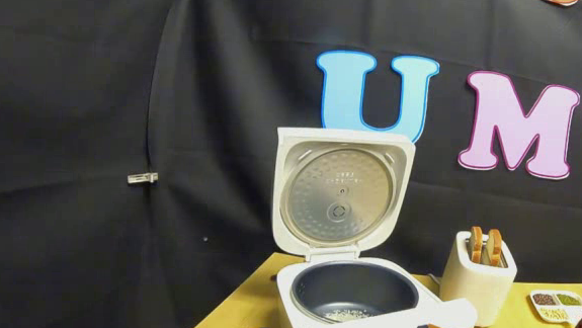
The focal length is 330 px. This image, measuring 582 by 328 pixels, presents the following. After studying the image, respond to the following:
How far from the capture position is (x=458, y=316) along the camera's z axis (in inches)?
12.42

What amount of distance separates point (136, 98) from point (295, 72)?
0.47 meters

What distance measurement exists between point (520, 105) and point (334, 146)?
61.0 cm

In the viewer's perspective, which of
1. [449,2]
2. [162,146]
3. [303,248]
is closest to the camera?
[303,248]

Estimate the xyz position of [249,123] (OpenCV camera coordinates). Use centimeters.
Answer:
(-11.9, -13.2, 91.0)

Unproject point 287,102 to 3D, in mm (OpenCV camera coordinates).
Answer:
(-11, -194, 889)

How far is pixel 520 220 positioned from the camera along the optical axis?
28.45 inches

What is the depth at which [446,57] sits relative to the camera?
0.76 metres

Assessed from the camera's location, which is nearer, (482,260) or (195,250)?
(482,260)

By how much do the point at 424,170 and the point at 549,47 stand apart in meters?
0.58

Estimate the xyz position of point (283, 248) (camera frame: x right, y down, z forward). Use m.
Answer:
(-0.014, 0.162, 0.533)

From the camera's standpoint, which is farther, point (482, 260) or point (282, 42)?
point (282, 42)

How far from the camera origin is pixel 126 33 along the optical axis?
0.77m

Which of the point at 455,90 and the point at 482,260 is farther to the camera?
the point at 455,90

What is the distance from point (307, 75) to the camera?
86.6 cm

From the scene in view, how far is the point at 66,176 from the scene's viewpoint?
0.66 metres

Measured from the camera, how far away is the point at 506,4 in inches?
26.97

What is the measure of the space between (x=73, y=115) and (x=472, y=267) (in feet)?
3.18

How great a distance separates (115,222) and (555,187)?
1.25 m

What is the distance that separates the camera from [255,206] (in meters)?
0.95

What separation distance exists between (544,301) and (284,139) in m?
0.75

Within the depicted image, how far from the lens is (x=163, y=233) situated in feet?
3.13

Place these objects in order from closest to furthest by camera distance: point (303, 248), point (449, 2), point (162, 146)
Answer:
1. point (303, 248)
2. point (449, 2)
3. point (162, 146)
